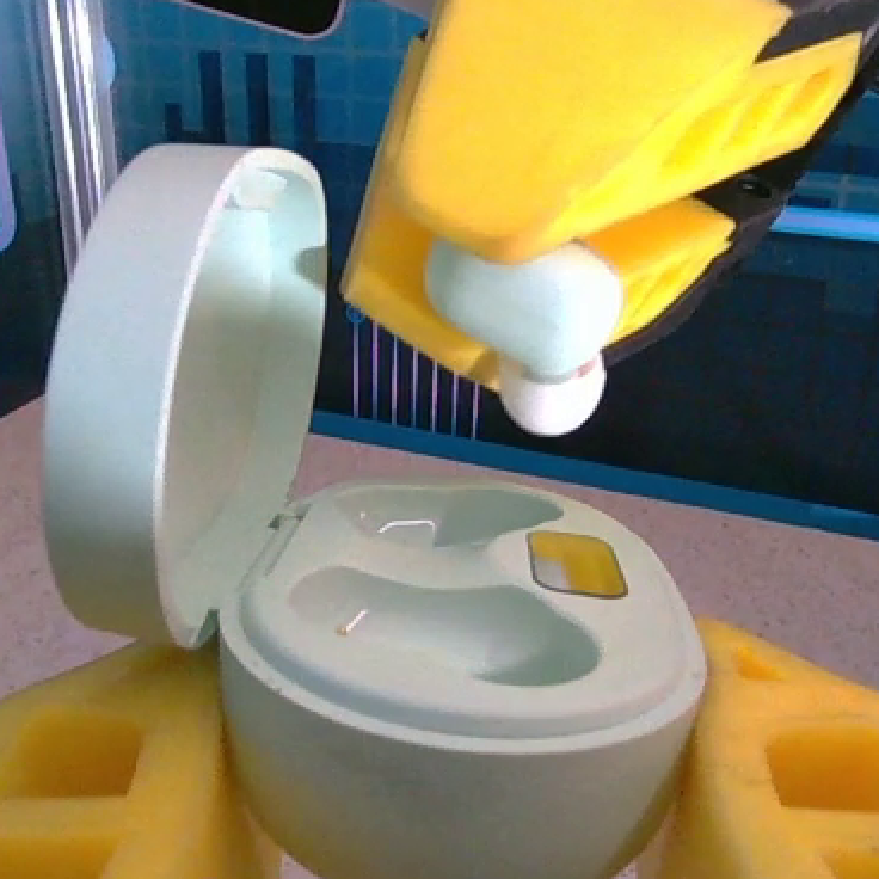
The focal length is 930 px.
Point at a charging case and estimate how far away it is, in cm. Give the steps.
Position in the image: (395, 638)
Opposite edges: (80, 263), (617, 869)
Size in the image = √((617 - 80)² + (869 - 263)²) = 810 px
Physical size ≈ 6.1 cm
Depth = focal length · physical size / size in the image = 930 · 6.1 / 810 = 7.0 cm
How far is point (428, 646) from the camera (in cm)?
7.7
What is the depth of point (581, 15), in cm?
8.9
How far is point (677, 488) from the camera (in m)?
0.725
